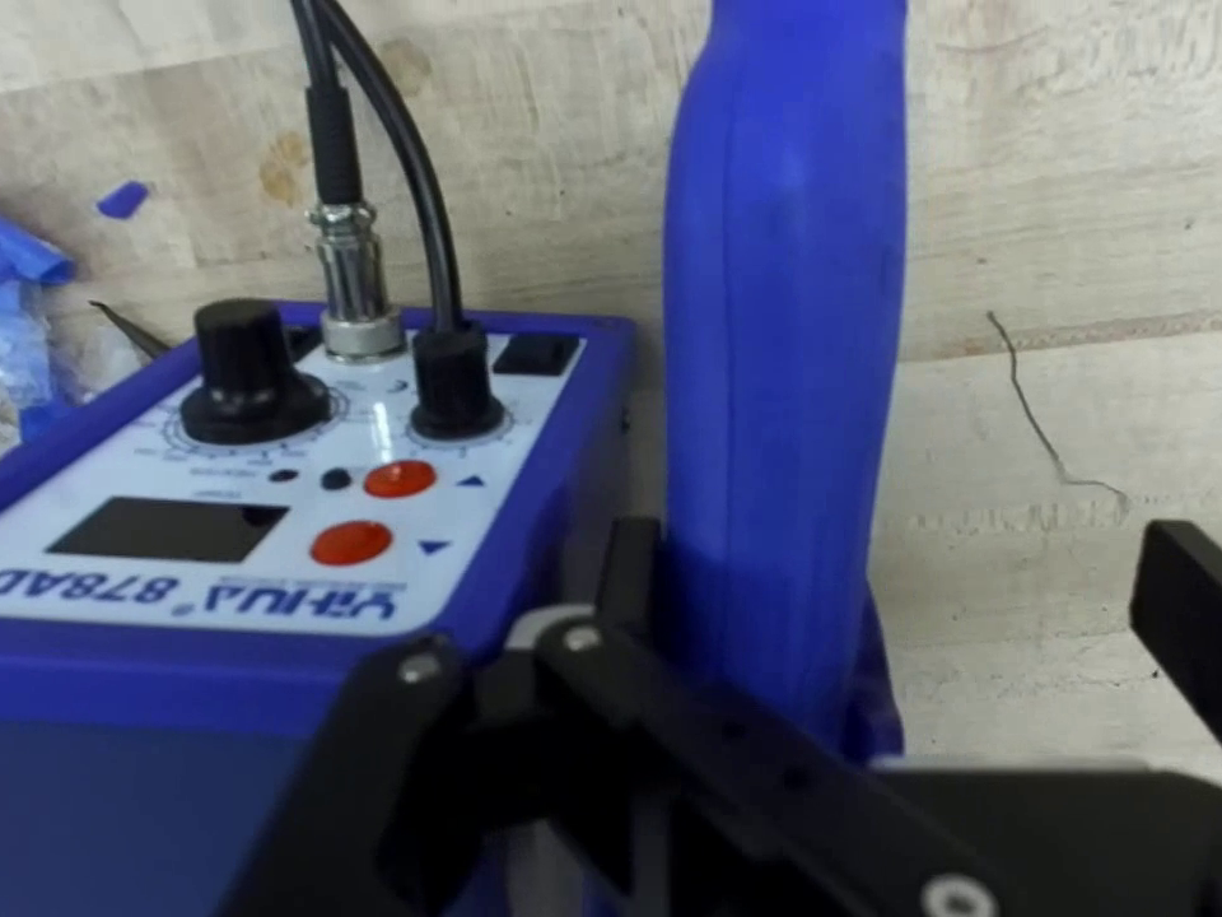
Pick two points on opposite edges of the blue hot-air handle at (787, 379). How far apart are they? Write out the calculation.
Actual span ≈ 3.5 cm
Edges: (664, 378), (892, 380)
Span in the image = sqrt((892 - 664)^2 + (380 - 378)^2) = 228 px
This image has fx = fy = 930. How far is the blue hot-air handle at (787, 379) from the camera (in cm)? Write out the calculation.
Depth = focal length * actual span / span in the image = 930 * 3.5 / 228 = 14.3 cm
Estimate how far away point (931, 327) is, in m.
0.234
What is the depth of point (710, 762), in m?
0.087
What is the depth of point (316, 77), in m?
0.188
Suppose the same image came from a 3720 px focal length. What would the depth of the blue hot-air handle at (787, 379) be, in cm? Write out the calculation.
Depth = focal length * actual span / span in the image = 3720 * 3.5 / 228 = 57.1 cm
